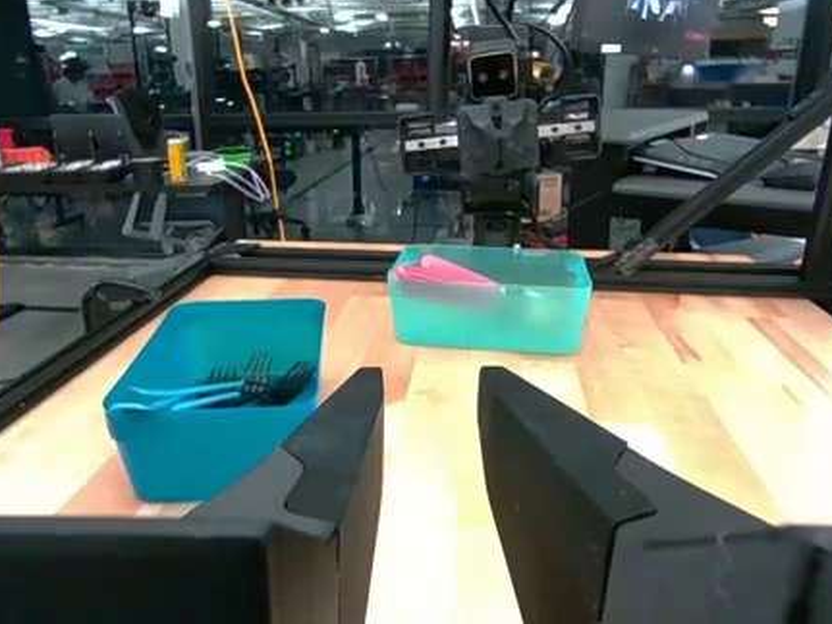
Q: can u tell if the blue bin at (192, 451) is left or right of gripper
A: left
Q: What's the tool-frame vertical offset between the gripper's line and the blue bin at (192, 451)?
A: 16.1 cm down
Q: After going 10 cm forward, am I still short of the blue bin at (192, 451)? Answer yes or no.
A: yes
